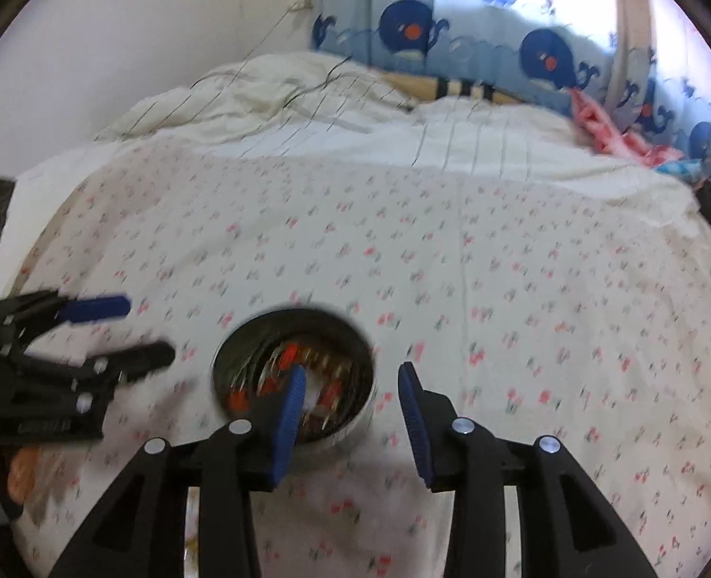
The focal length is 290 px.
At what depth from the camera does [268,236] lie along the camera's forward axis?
0.32 meters

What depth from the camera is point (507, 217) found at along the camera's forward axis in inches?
13.30

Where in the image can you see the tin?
(293, 361)

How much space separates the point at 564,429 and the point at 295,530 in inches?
7.32

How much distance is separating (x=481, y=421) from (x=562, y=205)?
370 millimetres

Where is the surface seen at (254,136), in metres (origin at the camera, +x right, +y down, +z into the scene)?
(-0.243, -0.371, 0.614)

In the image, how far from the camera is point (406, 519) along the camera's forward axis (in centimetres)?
12.6

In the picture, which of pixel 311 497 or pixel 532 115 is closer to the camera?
pixel 311 497

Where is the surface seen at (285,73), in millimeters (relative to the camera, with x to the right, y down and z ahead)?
(-202, -637, 676)

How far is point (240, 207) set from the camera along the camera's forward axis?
352mm

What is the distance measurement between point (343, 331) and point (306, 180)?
12.06 inches

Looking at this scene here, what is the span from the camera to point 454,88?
0.73m

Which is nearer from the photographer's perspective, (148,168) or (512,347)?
(512,347)

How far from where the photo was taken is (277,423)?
81 mm

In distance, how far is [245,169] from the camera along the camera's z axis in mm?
465

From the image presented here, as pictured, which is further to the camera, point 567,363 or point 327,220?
point 327,220

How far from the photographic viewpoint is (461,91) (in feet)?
2.38

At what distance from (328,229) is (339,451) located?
0.771 ft
